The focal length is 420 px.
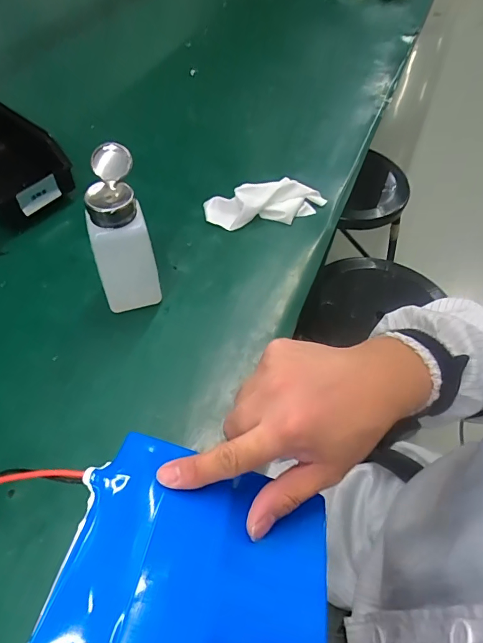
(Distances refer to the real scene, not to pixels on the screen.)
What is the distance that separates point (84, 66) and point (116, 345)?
4.944ft

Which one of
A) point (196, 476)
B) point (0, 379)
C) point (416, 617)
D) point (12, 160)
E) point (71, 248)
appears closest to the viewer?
point (196, 476)

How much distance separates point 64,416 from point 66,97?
1717mm

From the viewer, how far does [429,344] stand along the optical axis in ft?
0.959

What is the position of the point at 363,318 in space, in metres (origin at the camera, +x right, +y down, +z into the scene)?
(0.229, -0.005, 0.783)

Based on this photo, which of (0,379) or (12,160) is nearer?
(0,379)

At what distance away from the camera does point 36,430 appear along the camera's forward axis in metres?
0.351

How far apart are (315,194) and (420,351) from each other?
0.299 m

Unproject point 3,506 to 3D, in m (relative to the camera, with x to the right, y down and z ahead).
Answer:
(-0.180, 0.140, 0.314)

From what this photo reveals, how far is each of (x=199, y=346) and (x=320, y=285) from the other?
17.52 inches

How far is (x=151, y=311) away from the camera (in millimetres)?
433

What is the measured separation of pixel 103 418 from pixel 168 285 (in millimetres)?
160

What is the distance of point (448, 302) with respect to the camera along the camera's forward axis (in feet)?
1.185

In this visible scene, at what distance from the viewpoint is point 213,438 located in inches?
14.05

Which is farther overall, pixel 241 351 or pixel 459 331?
pixel 241 351

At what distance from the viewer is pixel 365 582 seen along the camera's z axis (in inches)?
15.36

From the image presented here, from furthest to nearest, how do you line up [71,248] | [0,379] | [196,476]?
1. [71,248]
2. [0,379]
3. [196,476]

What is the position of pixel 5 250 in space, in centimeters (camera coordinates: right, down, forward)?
(-25.9, -7.8, 45.6)

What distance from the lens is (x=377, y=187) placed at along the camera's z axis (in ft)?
3.331

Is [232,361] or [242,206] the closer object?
[232,361]

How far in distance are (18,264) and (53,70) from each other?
1.493 meters

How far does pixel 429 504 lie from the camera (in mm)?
389

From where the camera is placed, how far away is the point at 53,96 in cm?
167.5
